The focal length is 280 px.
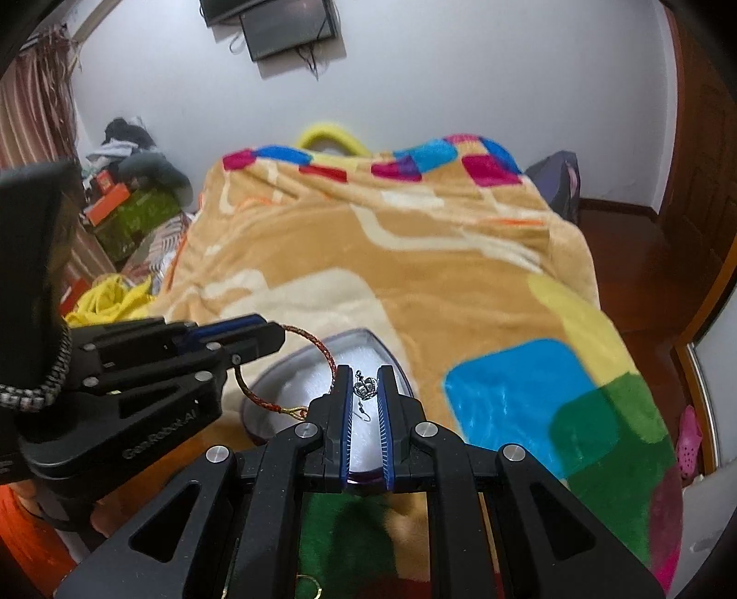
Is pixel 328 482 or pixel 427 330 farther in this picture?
pixel 427 330

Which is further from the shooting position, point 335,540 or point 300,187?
point 300,187

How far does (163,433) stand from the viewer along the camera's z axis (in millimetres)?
68

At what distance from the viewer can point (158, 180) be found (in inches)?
49.32

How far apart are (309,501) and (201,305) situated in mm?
234

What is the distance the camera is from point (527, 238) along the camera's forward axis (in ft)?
1.095

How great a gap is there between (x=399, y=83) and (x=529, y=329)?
126.5cm

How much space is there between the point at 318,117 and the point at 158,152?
1001 mm

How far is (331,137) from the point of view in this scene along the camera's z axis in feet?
3.857

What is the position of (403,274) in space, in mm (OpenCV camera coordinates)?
(40, -28, 256)

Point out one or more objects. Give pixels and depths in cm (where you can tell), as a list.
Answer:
- small silver crown earring (365, 390): 15.4 cm
- gold ring (307, 586)
- bracelet (323, 357)

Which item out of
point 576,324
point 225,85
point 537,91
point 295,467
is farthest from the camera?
point 225,85

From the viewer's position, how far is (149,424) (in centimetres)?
6.5

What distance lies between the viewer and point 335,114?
111.1cm

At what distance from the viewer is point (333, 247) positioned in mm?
283

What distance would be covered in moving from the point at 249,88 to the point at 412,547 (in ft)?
5.210

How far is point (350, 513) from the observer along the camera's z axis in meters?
0.123

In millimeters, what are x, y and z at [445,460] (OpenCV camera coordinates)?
(22, 40, 62)
